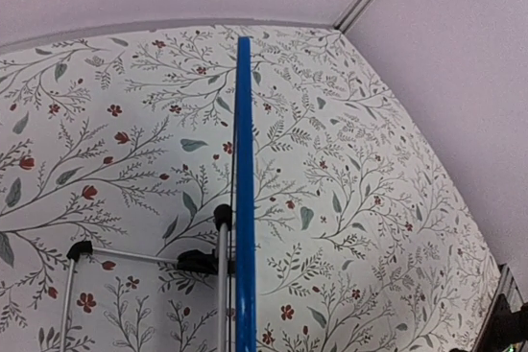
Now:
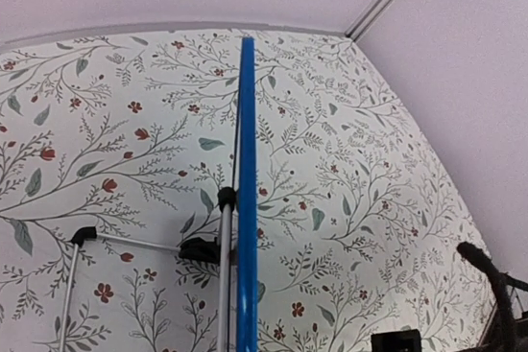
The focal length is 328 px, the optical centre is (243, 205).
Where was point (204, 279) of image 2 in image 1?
[188, 285]
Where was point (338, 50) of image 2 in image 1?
[326, 42]
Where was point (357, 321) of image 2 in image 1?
[350, 322]
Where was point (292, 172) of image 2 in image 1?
[278, 170]
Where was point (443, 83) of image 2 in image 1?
[434, 73]
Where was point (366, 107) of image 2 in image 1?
[356, 100]
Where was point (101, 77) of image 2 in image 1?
[80, 81]
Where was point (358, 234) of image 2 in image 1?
[349, 231]
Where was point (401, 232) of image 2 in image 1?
[395, 227]
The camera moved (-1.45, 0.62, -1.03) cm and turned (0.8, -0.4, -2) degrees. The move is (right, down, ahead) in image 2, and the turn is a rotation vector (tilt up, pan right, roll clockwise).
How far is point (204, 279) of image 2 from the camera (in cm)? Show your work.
In image 1: (188, 285)
Lens distortion: small
Without the rotation = (188, 285) rotated by (-0.8, 0.4, 2) degrees = (187, 288)
Parallax in x = 187 - 204 = -17 px
Pixels from centre = 187 - 243 = -56 px
Depth = (focal length * move right - pixels from centre * move ahead) / parallax = (328 * (-1.45) - (-56) * (-1.03)) / (-17) = (-475.6 - 57.68) / (-17) = -533.28 / (-17) = 31.4 cm
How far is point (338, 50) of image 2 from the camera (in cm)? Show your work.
In image 1: (326, 42)
Lens distortion: too large to triangulate
Depth by eye: about 64.9 cm
